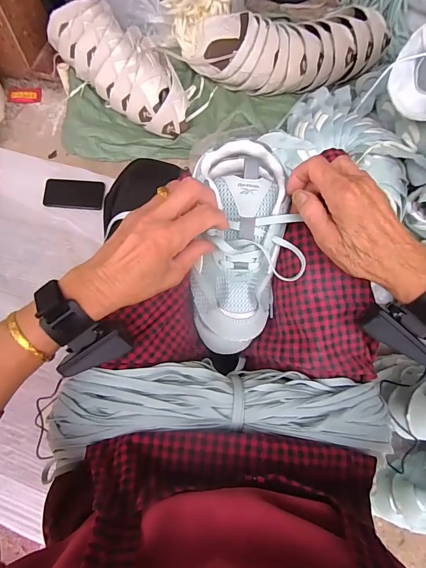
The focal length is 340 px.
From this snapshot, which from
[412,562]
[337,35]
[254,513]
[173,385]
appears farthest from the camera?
[337,35]

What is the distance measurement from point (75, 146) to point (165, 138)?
0.787 feet

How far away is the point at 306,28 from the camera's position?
0.83 m

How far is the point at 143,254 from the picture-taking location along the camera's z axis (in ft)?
0.94

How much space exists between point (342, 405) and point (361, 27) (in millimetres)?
904

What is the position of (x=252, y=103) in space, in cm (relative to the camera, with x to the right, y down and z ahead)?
(9.7, -45.0, 87.9)

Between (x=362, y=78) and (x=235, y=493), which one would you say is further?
(x=362, y=78)

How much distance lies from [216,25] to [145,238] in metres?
0.87

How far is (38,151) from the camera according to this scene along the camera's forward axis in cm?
90.6

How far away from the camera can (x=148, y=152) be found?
888 millimetres

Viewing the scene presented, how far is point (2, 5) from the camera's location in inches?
31.27

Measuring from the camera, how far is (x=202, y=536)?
23.0 centimetres

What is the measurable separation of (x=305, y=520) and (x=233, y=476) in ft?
0.25

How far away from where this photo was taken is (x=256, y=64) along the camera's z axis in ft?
2.71

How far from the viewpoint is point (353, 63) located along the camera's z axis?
87.2 centimetres

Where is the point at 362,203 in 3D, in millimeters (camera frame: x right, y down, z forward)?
(128, -69, 303)

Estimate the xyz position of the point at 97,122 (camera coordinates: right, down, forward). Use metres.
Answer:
(-0.297, -0.412, 0.880)

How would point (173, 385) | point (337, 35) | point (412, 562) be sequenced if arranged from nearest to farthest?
point (173, 385) < point (412, 562) < point (337, 35)

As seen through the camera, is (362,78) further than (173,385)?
Yes

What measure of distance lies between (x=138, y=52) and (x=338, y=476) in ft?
2.97

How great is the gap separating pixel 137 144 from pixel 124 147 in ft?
0.11

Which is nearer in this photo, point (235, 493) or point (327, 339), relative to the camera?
point (235, 493)

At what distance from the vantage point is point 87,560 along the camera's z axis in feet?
0.65
